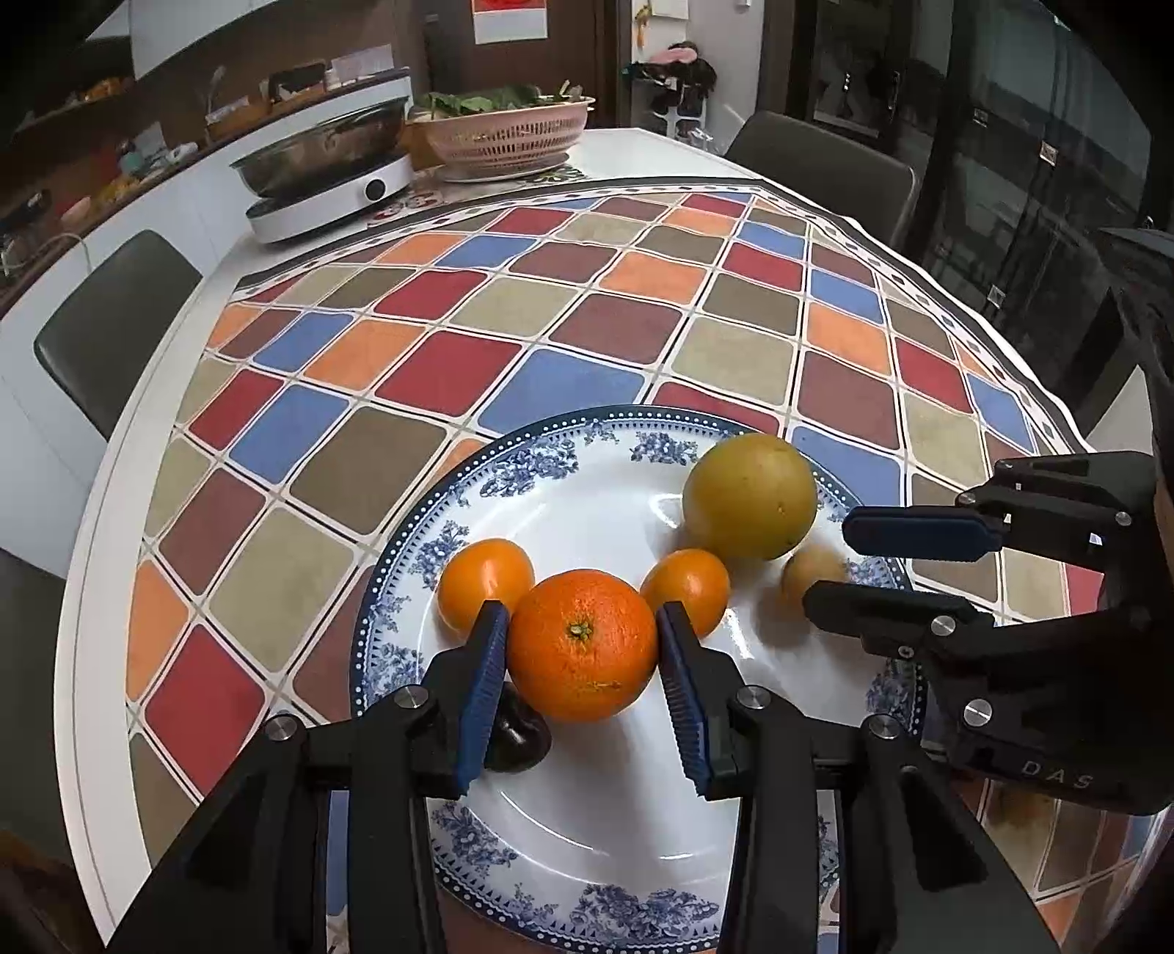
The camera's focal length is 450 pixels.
Query: What's the actual width across the large orange at pixel (580, 650) (centimeters)?
Result: 3.6 centimeters
Query: Roughly how far is the blue-patterned white plate at pixel (596, 849) from the tangerine at pixel (695, 577) in the actual scene (centimeters)?
Result: 9.6 centimeters
Query: When you look at this picture and think about how far things are from the camera, which would you say is nearer, the tangerine at pixel (695, 577) or the large orange at pixel (580, 650)?
Result: the large orange
